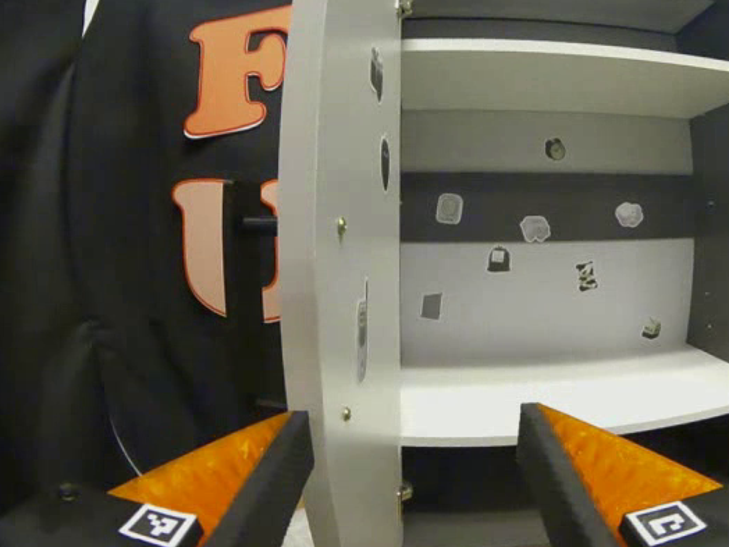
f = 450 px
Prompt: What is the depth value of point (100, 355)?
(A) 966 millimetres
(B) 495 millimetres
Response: (A) 966 millimetres

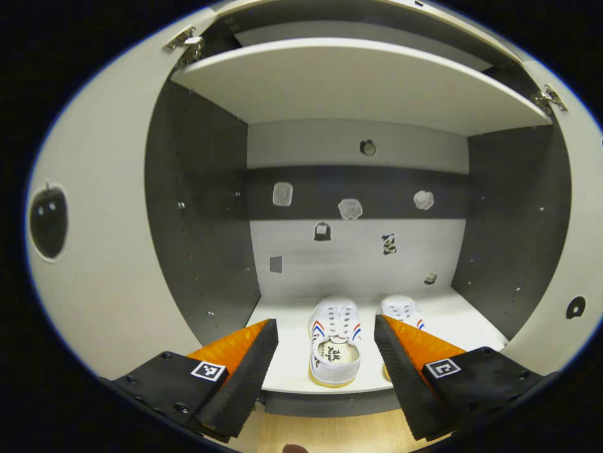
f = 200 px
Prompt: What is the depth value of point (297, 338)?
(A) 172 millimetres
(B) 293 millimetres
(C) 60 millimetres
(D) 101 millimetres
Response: (B) 293 millimetres

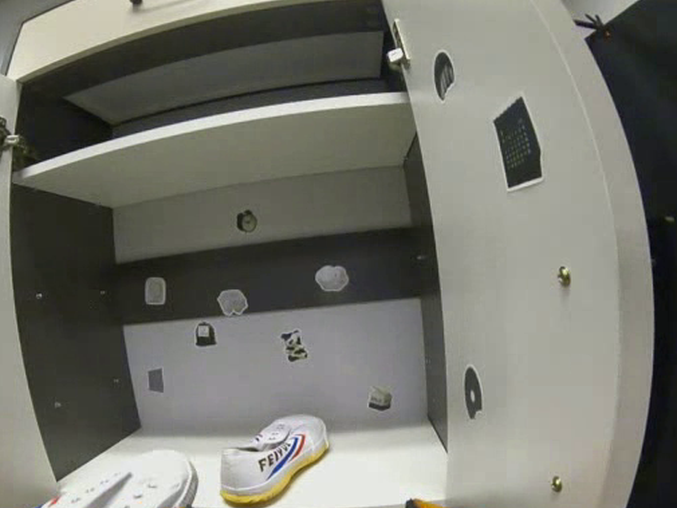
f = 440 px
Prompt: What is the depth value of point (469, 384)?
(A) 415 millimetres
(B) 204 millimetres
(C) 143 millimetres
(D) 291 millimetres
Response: (D) 291 millimetres

